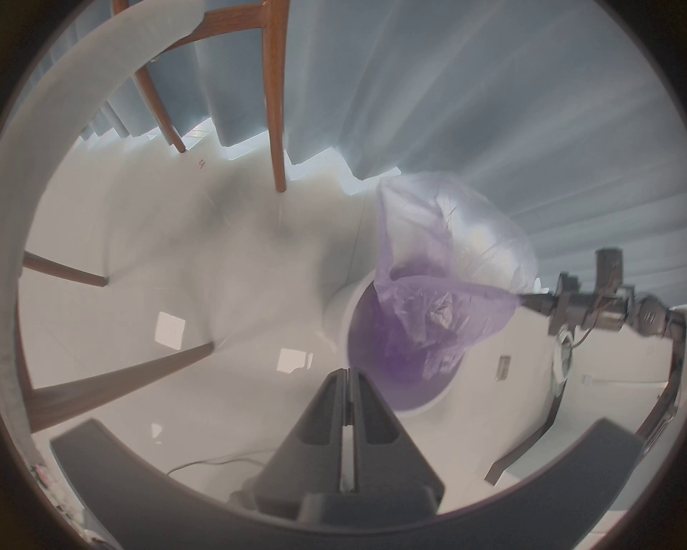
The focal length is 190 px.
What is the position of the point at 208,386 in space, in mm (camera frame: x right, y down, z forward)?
(-315, 263, 337)

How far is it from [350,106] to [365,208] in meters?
0.26

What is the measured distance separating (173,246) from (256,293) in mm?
247

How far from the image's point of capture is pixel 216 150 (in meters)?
0.40

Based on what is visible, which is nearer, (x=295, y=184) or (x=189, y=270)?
(x=189, y=270)

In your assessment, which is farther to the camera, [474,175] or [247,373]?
[247,373]

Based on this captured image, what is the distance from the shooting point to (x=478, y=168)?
0.960 feet

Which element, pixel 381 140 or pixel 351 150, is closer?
pixel 381 140

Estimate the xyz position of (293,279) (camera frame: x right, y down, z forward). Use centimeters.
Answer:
(-11.7, 1.0, 42.7)

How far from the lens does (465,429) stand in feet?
1.73

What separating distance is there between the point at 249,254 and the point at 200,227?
149 mm

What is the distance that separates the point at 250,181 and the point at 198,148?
8.71 inches

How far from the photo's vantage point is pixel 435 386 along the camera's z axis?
0.24 metres

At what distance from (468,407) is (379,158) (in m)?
0.90

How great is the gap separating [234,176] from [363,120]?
349mm

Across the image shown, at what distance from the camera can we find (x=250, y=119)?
0.34 m

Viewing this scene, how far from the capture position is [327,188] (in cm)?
47.6

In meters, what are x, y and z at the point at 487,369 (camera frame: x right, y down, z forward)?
(0.589, 0.383, 0.584)

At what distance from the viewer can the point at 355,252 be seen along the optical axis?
1.564ft

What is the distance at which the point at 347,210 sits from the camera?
1.590 ft

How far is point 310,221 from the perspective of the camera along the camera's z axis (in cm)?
45.4
